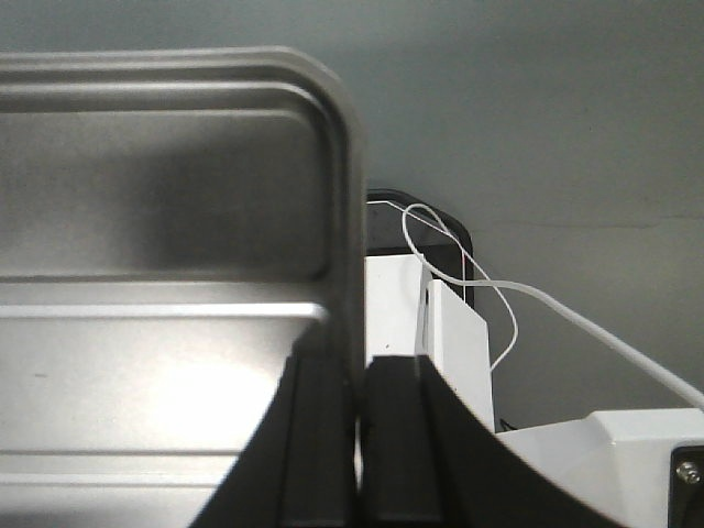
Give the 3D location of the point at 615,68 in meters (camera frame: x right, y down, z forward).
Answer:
(0.438, -0.293, 0.901)

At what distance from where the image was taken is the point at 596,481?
0.284 meters

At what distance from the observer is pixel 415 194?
42.31 inches

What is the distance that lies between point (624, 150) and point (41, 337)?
3.304ft

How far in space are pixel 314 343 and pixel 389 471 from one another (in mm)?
62

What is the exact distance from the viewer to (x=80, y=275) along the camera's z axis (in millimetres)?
144

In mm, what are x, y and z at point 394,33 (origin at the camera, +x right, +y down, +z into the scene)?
(71, -351, 898)

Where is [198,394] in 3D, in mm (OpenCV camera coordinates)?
(-42, 41, 150)

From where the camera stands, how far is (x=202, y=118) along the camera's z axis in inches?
5.08

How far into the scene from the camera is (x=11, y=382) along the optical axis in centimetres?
15.0

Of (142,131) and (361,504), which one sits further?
(142,131)

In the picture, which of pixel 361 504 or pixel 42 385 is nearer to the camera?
pixel 361 504

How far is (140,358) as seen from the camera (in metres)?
0.149

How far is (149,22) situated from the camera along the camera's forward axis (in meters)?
1.087

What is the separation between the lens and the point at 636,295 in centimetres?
121.0

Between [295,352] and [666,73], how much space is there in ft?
3.395

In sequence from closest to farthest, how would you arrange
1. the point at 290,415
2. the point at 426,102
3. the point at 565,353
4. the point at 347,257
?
the point at 290,415 → the point at 347,257 → the point at 426,102 → the point at 565,353

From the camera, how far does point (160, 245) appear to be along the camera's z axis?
13.9 cm

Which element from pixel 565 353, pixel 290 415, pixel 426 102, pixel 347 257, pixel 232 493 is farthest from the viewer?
pixel 565 353

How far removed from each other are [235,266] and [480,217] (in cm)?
103.0

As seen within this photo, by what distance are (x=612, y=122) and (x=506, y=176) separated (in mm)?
196

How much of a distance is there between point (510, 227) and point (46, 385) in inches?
43.17
